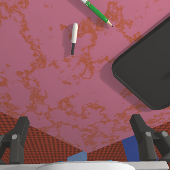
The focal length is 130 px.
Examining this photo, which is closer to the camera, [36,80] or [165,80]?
[36,80]

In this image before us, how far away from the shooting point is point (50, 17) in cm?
25.8

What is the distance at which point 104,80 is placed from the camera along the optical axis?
37.3 centimetres

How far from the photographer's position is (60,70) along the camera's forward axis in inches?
13.40

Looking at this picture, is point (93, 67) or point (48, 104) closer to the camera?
point (93, 67)

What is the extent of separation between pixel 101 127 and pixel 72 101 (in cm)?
18.9

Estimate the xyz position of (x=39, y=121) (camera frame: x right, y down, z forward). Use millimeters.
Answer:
(-167, 134, 478)

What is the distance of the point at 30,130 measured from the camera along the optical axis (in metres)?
1.688

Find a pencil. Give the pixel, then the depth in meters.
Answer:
[96,12], 0.253 meters

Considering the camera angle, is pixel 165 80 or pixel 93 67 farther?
pixel 165 80

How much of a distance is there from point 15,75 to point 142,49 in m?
0.316

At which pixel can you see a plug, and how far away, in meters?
(74, 37), 0.277 meters

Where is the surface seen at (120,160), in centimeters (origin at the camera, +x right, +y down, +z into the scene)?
(62.7, 137.4, 250.3)

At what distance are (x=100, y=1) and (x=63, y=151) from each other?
7.551 ft

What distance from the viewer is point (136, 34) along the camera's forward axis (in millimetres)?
297

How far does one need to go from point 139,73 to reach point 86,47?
160mm

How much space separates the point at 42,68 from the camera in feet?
1.090

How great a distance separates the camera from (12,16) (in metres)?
0.249

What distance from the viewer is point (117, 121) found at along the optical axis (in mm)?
505
